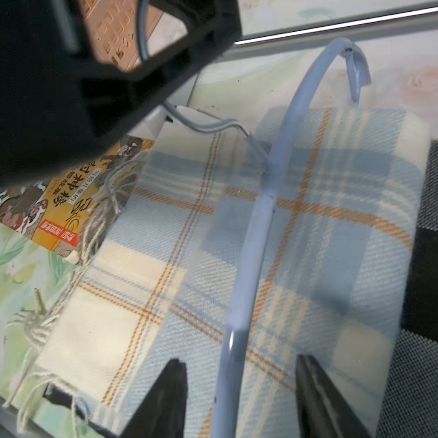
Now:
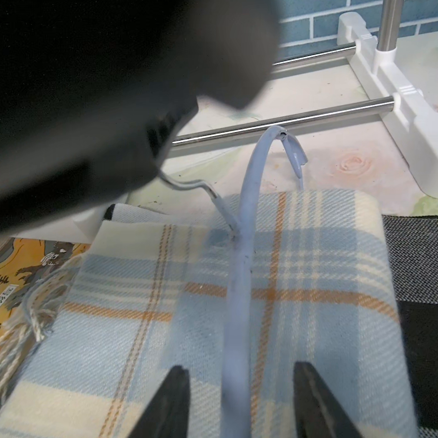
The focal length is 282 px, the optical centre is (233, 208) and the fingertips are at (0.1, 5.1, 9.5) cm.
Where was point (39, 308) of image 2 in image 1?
[117, 189]
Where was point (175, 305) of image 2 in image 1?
[218, 203]
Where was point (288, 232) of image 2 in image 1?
[325, 150]
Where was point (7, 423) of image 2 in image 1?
[99, 264]
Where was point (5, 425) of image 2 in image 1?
[97, 265]
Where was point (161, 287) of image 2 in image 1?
[208, 186]
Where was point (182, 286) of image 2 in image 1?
[224, 188]
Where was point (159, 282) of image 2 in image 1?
[207, 181]
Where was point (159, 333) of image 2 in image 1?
[203, 223]
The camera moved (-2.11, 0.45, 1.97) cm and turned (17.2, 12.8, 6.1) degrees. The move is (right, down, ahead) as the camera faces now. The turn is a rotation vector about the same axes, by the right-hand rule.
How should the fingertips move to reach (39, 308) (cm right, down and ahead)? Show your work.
In image 1: (117, 189)
Lens distortion: small, but non-square pixels can throw off triangulation
Estimated depth ≈ 24.5 cm
Right of the camera ≈ -16.9 cm
Down from the camera ≈ 8.2 cm
Offset = (right, down, depth) − fingertips = (-16.9, 8.2, 24.5) − (0.1, 5.1, 9.5) = (-17.0, 3.1, 15.0) cm
Between the fingers? no
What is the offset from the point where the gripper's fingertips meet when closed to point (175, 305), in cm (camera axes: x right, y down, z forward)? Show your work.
In image 1: (218, 203)
Lens distortion: small
Without the rotation = (218, 203) rotated by (-17.2, -12.8, -6.1) degrees = (155, 297)
Disparity in x = 155 − 175 = -20 px
Pixels from centre = 155 − 233 = -78 px
Depth = (focal length × move right − pixels from centre × move ahead) / disparity = (282 × (-2.11) − (-78) × 1.97) / (-20) = (-595.02 − (-153.66)) / (-20) = -441.36 / (-20) = 22.1 cm
Right of the camera ≈ -4.5 cm
Down from the camera ≈ 7.1 cm
Offset = (right, down, depth) − fingertips = (-4.5, 7.1, 22.1) − (0.1, 5.1, 9.5) = (-4.6, 2.0, 12.6) cm
Between the fingers? no
